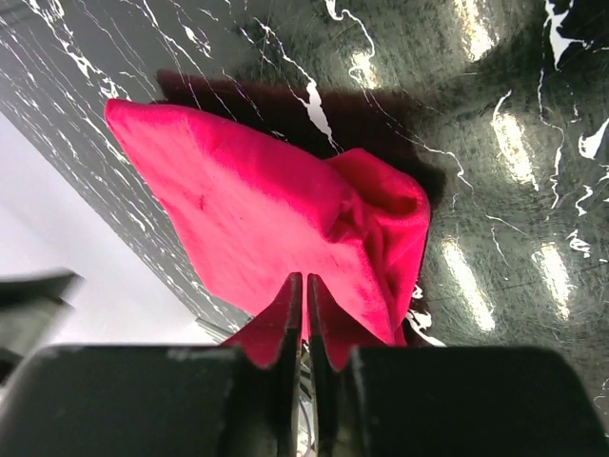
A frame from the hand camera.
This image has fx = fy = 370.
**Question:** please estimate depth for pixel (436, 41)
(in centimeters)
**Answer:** Around 12.4 cm.

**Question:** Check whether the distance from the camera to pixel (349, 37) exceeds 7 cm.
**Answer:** Yes.

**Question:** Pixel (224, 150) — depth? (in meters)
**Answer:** It's 0.195 m away.

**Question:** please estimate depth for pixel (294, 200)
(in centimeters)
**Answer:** 16.3 cm.

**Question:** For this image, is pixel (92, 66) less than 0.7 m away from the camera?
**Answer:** Yes.

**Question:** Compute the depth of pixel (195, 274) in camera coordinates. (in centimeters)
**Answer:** Estimated at 58.2 cm.

